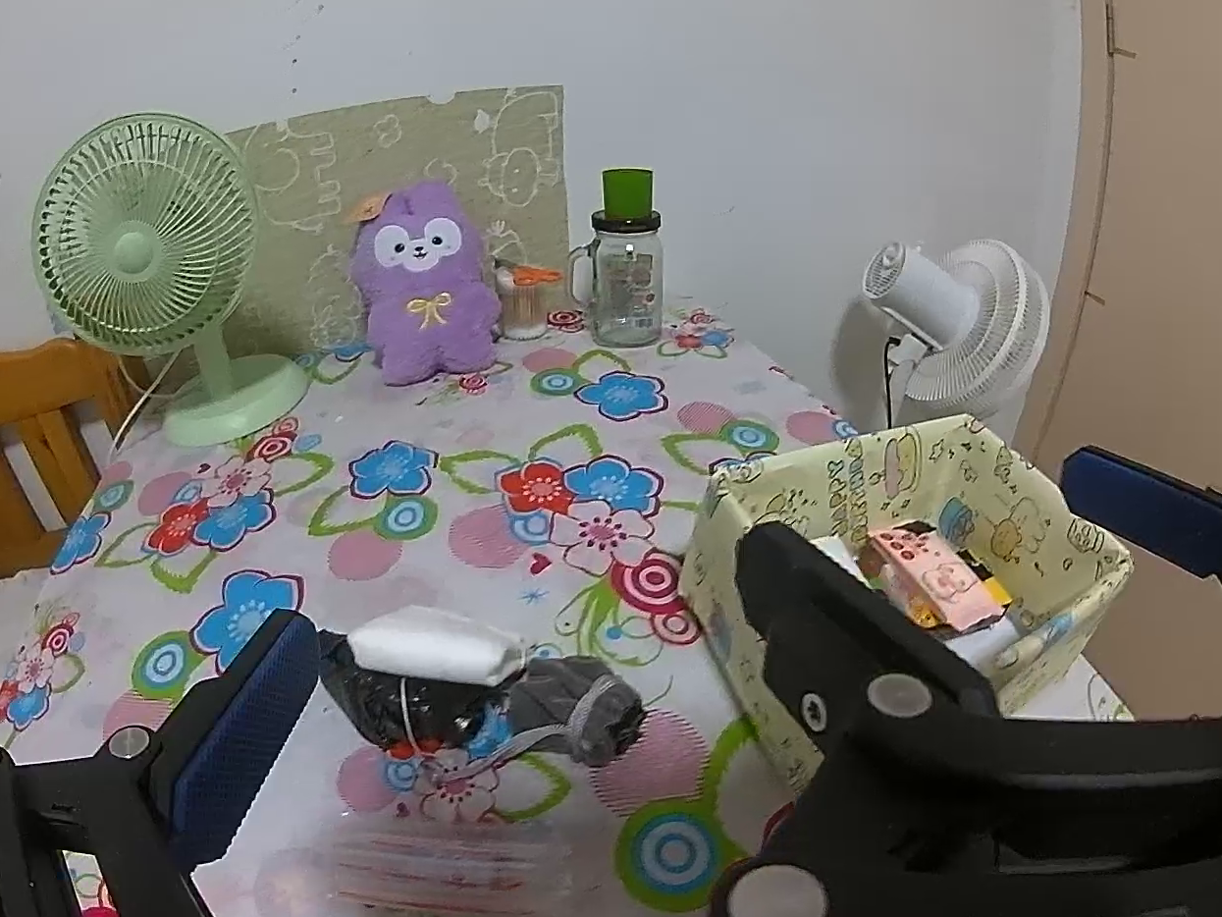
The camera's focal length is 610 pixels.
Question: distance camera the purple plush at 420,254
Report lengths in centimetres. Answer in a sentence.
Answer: The estimated depth of the purple plush at 420,254 from the camera is 57.9 cm.

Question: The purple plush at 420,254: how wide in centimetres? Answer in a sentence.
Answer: The purple plush at 420,254 is approximately 12.5 cm in width.

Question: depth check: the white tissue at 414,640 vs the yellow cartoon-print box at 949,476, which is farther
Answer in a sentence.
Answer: Given the white tissue at 414,640 and the yellow cartoon-print box at 949,476, the farther one from the lens is the yellow cartoon-print box.

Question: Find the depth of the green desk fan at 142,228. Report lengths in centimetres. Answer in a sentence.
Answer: From the viewpoint of this photo, the green desk fan at 142,228 is 36.7 cm away.

